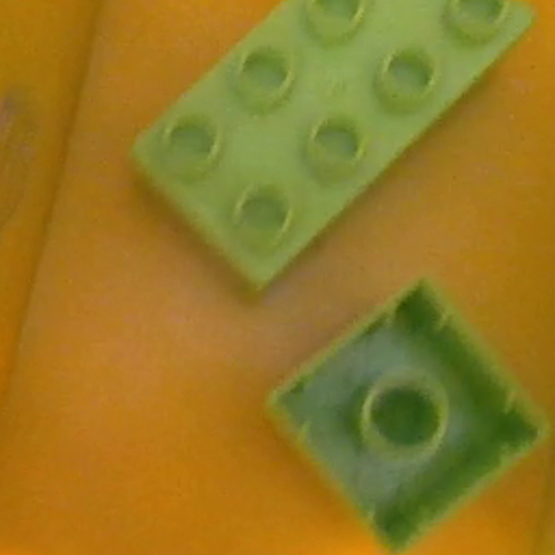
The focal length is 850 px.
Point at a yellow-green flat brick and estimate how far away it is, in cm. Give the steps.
Pixel: (334, 83)
Edges: (264, 20), (397, 156)
Span in the image = √((397 − 264)² + (156 − 20)²) = 190 px
Real span ≈ 3.1 cm
Distance = focal length × real span / span in the image = 850 × 3.1 / 190 = 13.9 cm
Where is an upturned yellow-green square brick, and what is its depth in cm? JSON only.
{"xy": [406, 412], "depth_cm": 13.1}
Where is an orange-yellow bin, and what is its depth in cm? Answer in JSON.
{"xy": [42, 397], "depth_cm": 15.2}
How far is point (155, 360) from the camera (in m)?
0.15
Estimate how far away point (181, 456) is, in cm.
15.2
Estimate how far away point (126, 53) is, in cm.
15.5
